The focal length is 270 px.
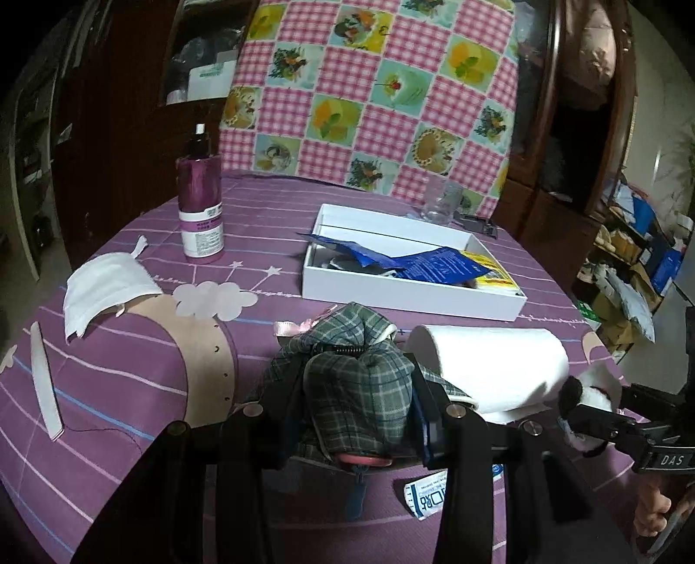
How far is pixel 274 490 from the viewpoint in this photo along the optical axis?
0.123m

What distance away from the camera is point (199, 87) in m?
0.498

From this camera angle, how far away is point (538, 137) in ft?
1.708

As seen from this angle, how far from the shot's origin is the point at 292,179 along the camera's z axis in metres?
0.641

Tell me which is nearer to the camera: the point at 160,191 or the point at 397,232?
the point at 397,232

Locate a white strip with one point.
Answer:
(46, 386)

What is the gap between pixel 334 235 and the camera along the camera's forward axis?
1.334 feet

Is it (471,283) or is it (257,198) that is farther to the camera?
(257,198)

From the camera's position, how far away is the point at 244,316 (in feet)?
0.780

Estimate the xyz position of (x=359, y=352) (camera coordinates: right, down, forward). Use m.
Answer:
(0.003, 0.025, 0.105)

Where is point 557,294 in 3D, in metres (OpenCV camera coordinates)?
(0.394, 0.006, 0.406)

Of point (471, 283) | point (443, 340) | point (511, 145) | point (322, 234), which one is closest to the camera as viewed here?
point (443, 340)

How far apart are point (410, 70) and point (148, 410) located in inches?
27.19

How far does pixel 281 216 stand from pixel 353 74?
1.212 feet

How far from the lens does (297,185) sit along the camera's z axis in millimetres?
608

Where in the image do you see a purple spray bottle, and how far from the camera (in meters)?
[200, 204], 0.252 meters

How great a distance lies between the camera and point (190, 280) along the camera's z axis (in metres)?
0.264

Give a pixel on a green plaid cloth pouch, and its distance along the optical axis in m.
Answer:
[356, 382], 0.084 m

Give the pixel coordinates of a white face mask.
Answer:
[104,291]

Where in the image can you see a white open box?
(412, 295)

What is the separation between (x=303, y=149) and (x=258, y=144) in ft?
0.395

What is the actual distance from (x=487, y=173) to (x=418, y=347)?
1.974 ft
